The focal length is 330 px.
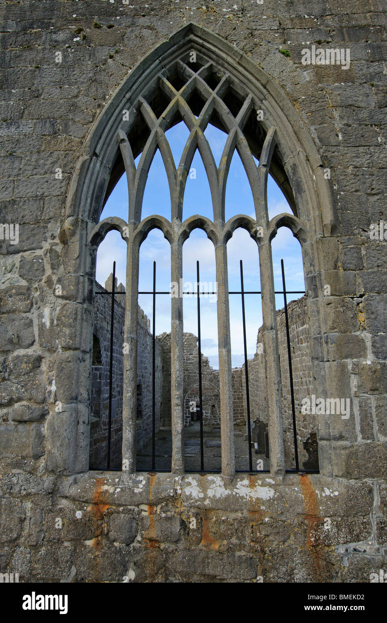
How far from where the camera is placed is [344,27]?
3.05 m

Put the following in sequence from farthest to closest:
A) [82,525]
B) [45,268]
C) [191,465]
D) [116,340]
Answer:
1. [116,340]
2. [191,465]
3. [45,268]
4. [82,525]

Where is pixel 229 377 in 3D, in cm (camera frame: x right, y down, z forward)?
(28, 51, 255)

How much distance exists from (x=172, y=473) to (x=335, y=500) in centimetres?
114

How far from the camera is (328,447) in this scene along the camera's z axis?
2365 millimetres

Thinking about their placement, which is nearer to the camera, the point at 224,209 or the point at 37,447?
the point at 37,447

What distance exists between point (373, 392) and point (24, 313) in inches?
107

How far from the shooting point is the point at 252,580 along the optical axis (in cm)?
211

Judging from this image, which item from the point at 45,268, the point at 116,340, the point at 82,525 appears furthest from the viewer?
the point at 116,340

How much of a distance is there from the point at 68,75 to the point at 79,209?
136 centimetres

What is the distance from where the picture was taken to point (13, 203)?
2.79 metres

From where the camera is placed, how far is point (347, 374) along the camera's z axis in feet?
7.89

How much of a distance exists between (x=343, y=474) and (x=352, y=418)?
386mm

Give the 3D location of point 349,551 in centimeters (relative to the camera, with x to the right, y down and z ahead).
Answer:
(102, 158, 215)

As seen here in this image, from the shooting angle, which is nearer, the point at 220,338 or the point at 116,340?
the point at 220,338

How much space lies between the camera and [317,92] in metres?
2.92

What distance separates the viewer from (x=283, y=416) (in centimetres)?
805

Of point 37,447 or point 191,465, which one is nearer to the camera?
point 37,447

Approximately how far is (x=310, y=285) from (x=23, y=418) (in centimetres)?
244

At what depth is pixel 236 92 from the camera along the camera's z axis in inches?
124

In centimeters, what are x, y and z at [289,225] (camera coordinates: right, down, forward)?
(83, -74, 283)

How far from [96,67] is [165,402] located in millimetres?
13634

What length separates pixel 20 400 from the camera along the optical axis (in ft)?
8.07
